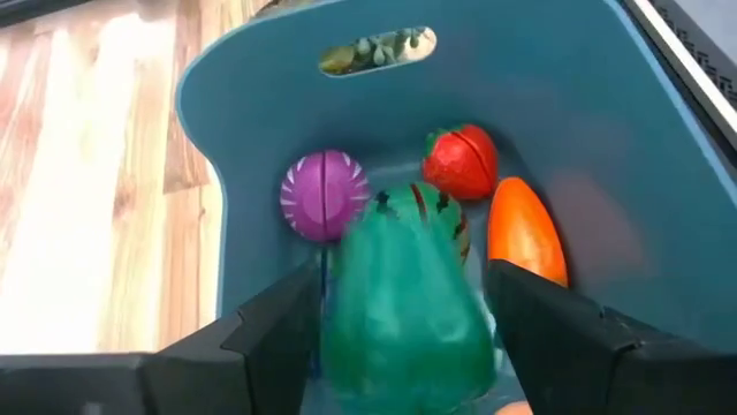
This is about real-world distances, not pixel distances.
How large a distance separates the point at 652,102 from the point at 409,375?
0.412 ft

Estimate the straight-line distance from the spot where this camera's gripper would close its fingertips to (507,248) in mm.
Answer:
99

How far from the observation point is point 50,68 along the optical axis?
1.261 ft

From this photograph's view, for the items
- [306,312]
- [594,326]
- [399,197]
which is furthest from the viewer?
[399,197]

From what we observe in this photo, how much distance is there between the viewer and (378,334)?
6.8 centimetres

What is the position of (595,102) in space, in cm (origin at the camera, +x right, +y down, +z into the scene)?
(9.1, -4.4, 15.1)

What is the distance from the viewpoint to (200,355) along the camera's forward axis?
0.057 m

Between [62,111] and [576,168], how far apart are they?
43.6 cm

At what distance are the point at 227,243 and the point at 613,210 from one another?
0.170m

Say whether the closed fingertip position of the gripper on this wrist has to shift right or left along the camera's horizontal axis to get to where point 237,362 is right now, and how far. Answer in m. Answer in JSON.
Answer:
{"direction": "left", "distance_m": 0.030}

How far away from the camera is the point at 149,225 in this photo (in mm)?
281

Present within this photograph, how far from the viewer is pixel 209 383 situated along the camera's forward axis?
4.7 centimetres

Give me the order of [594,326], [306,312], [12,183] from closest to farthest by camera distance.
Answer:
[594,326] < [306,312] < [12,183]

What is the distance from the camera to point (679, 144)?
11.8cm

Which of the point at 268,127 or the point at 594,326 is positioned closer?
the point at 594,326

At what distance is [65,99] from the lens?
0.359 meters

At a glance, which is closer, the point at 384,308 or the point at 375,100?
the point at 384,308

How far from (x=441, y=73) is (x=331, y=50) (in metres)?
0.057

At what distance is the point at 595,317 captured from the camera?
6.9cm

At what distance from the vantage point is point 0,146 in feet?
1.139

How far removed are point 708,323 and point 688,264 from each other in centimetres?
1.8

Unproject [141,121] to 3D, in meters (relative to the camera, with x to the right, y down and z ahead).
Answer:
(-0.203, -0.079, 0.329)

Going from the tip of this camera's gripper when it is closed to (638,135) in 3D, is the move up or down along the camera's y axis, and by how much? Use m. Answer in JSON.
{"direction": "up", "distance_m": 0.045}

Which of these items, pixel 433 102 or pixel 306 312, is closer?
pixel 306 312

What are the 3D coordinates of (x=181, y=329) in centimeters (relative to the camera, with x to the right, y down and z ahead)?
(-12.3, 7.7, 24.2)

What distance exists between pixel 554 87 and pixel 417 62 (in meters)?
0.066

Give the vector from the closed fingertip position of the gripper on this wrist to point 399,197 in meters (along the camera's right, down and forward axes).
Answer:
(0.003, -0.025, 0.075)
